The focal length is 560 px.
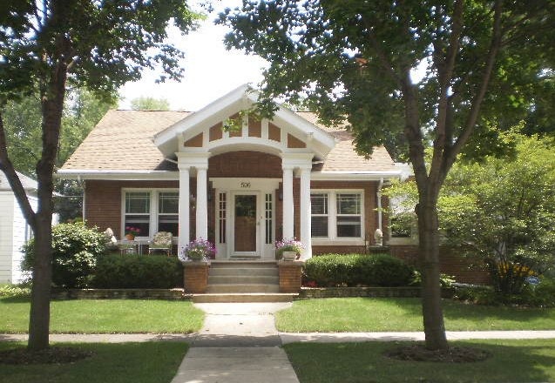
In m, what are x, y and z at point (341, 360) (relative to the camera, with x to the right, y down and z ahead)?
(0.90, 2.38, 7.93)

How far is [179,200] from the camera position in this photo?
15.4 m

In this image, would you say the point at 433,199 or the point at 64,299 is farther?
the point at 64,299

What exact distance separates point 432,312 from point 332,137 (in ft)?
26.3

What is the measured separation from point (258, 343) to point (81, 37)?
5754 mm

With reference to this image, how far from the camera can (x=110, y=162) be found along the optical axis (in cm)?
1775

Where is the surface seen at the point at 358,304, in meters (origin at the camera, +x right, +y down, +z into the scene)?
(1.88, 2.62, 13.09)

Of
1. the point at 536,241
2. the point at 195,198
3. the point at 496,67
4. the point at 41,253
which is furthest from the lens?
the point at 195,198

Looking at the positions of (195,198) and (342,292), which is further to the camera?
(195,198)

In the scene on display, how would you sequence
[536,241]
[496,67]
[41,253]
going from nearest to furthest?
[41,253]
[496,67]
[536,241]

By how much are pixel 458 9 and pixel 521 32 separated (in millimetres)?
1399

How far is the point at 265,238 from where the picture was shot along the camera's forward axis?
59.4 feet

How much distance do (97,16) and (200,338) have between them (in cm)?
569

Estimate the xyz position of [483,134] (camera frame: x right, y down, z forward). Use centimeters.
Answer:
(379, -105, 1041)

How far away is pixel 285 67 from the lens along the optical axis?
1012 centimetres

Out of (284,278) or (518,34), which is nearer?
(518,34)

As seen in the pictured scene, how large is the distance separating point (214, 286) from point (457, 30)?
29.5 feet

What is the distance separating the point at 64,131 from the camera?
38.8 meters

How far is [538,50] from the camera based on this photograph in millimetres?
9414

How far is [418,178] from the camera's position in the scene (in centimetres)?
854

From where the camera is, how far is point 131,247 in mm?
16953

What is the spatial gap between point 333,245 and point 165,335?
899 cm

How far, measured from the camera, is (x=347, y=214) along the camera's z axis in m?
18.5
